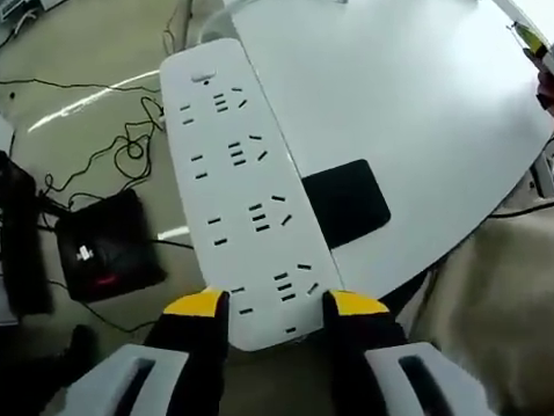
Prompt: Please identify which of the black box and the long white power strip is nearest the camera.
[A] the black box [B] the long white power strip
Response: [B] the long white power strip

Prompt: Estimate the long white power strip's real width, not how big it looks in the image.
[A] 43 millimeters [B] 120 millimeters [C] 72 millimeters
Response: [C] 72 millimeters

